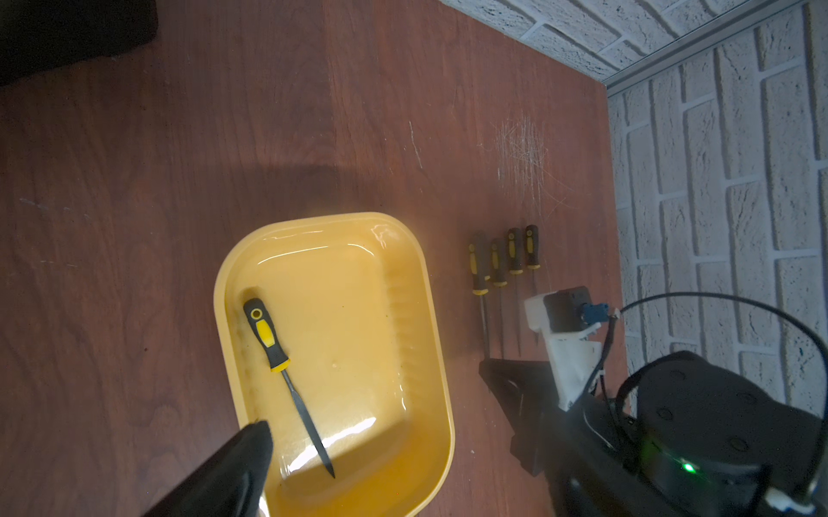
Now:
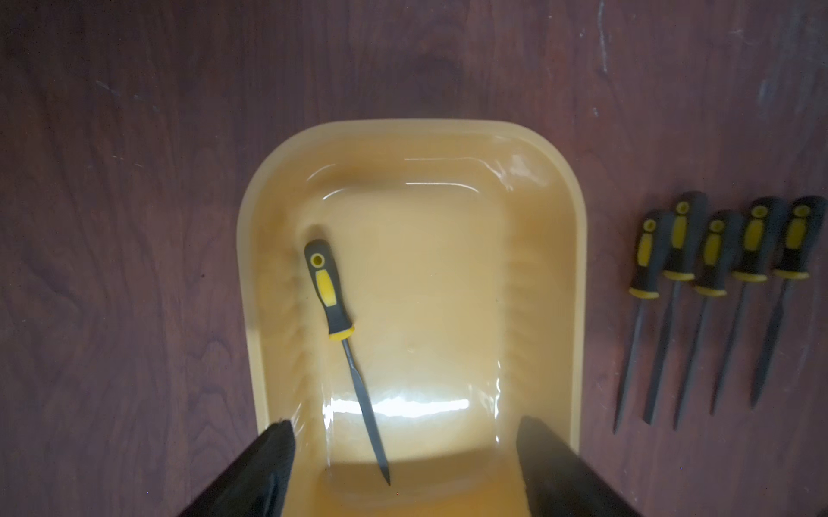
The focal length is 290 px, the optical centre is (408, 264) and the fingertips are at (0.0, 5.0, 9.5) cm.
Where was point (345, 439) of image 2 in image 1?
[293, 453]
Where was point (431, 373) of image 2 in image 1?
[351, 379]
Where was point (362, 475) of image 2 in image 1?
[311, 478]
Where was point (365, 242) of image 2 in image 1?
[289, 294]
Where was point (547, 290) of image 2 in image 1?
[415, 300]
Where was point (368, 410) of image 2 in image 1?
[309, 422]
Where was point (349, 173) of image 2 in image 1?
[271, 248]
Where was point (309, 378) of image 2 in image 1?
[258, 409]
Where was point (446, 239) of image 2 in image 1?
[346, 281]
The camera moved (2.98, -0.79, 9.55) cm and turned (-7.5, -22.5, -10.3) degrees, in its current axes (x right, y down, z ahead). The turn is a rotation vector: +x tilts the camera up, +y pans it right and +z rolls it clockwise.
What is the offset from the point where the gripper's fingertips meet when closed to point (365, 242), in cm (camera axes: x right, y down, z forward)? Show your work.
Match in image 1: (289, 294)
Lens distortion: small
Without the rotation = (289, 294) rotated by (7.5, 22.5, 10.3) degrees = (409, 245)
Parallax in x = 409 − 365 = 44 px
Pixels from centre = 409 − 408 = 1 px
Depth = (focal length × move right − pixels from centre × move ahead) ÷ parallax = (290 × 2.98 − 1 × 9.55) ÷ 44 = (864.2 − 9.55) ÷ 44 = 854.65 ÷ 44 = 19.4 cm
Right of the camera = (x − centre x) × depth ÷ focal length = (365 − 408) × 19.4 ÷ 290 = -2.9 cm
Down from the camera = (y − centre y) × depth ÷ focal length = (242 − 264) × 19.4 ÷ 290 = -1.5 cm
From the fingertips = (right, down, depth) − fingertips = (-2.9, -1.5, 19.4) − (0.0, 5.0, 9.5) = (-2.9, -6.5, 9.9) cm
Would the fingertips close on that exact spot? no
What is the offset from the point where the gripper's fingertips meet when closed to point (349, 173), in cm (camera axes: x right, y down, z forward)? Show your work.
Match in image 1: (271, 248)
Lens distortion: small
Without the rotation = (271, 248) rotated by (7.5, 22.5, 10.3) degrees = (400, 200)
Parallax in x = 400 − 349 = 51 px
Pixels from centre = 400 − 408 = -8 px
Depth = (focal length × move right − pixels from centre × move ahead) ÷ parallax = (290 × 2.98 − (-8) × 9.55) ÷ 51 = (864.2 − (-76.4)) ÷ 51 = 940.6 ÷ 51 = 18.4 cm
Right of the camera ≈ -3.7 cm
Down from the camera ≈ -5.4 cm
From the fingertips = (right, down, depth) − fingertips = (-3.7, -5.4, 18.4) − (0.0, 5.0, 9.5) = (-3.7, -10.4, 8.9) cm
Would the fingertips close on that exact spot? no
